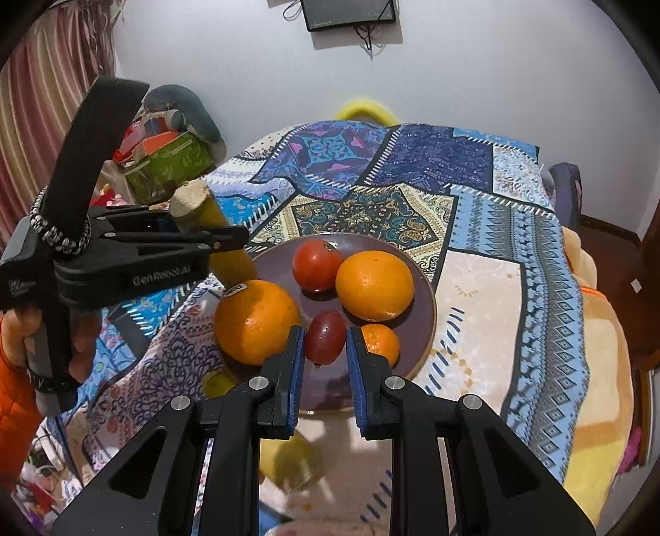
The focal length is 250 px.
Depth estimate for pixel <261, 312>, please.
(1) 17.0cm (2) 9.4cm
1
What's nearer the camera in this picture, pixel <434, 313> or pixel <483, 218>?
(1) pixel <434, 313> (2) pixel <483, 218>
1
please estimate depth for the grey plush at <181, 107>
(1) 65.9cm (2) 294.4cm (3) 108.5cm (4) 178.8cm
3
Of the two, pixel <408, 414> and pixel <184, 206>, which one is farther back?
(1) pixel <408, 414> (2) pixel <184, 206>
2
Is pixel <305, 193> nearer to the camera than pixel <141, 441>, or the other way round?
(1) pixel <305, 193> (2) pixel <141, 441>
2
